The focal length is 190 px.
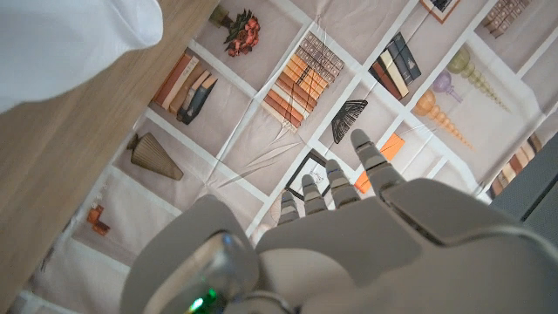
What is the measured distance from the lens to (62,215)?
397mm

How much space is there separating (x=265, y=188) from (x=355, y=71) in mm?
334

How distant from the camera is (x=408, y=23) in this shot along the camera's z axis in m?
0.449

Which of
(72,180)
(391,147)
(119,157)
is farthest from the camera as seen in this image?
(391,147)

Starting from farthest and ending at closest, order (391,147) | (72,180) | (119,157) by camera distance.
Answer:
(391,147)
(119,157)
(72,180)

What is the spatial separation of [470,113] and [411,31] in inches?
9.49

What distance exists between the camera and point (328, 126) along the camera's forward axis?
1.529 feet

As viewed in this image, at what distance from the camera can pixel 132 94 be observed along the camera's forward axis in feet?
1.202

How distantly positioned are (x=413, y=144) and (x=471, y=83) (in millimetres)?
188

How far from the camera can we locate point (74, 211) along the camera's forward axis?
0.423 meters

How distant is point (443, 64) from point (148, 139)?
70.4 cm

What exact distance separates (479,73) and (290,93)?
1.525 feet

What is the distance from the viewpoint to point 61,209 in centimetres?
38.6

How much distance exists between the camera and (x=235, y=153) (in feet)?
1.478

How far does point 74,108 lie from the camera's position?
0.928 feet

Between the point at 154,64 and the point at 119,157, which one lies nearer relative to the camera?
the point at 154,64

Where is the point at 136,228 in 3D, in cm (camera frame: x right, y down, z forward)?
(-33.9, 13.6, 45.7)

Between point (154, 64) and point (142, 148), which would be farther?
point (142, 148)

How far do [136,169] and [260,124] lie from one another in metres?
0.293

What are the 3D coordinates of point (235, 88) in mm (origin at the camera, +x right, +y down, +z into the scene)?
(-99, -161, 435)

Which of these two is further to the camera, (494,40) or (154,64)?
(494,40)

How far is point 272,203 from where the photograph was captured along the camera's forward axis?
1.573 ft

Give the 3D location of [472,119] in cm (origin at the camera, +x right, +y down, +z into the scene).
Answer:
(48.6, -10.9, 48.5)
